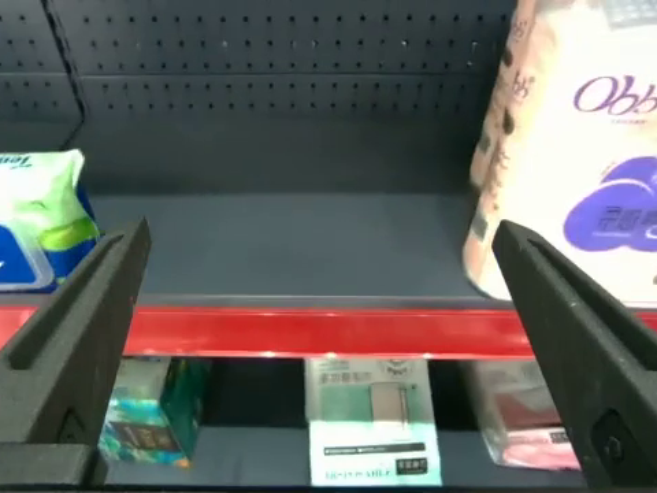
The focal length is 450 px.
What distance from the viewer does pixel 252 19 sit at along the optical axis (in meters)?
0.47

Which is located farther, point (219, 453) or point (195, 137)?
point (219, 453)

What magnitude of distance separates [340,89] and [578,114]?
0.31 metres

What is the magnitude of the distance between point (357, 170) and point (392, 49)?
0.474ft

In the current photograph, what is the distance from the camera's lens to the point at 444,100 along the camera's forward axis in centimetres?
52.4

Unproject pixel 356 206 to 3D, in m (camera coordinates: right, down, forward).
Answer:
(0.025, -0.037, 0.417)

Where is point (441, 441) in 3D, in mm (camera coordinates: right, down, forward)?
(161, 281, 659)

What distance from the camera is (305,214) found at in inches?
15.96

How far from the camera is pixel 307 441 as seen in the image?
63.4 cm

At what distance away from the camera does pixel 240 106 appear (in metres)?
0.52

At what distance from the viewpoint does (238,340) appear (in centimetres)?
33.2

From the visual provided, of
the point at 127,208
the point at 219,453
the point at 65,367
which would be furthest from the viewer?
the point at 219,453

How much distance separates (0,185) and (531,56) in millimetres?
325

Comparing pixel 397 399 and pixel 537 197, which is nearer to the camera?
pixel 537 197

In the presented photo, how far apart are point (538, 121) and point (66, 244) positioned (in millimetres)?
310

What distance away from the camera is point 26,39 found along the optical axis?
18.20 inches

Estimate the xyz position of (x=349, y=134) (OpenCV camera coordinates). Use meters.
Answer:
(0.023, -0.123, 0.503)

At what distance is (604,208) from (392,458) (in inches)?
17.08

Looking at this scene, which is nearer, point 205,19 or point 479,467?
point 205,19

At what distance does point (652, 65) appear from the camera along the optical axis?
0.23m

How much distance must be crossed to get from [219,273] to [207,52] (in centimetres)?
27.1

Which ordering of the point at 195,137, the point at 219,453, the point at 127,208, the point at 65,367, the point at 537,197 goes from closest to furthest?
the point at 65,367 < the point at 537,197 < the point at 127,208 < the point at 195,137 < the point at 219,453

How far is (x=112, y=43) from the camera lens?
47.0cm
